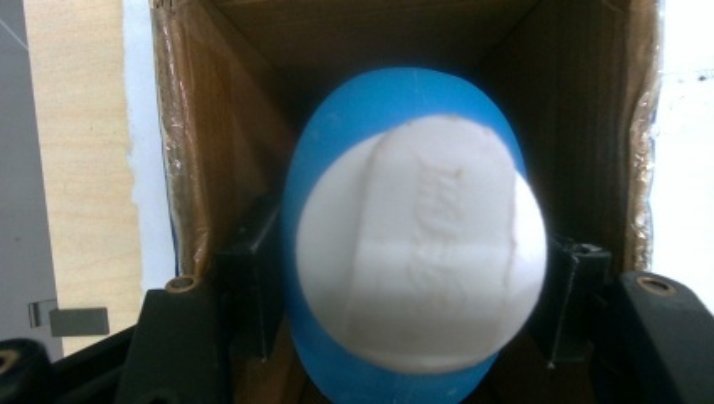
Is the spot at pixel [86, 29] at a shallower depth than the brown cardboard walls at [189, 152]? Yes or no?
no

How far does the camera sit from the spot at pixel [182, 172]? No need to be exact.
about 8 centimetres

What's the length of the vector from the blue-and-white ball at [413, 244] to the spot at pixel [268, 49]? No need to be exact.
about 10 centimetres

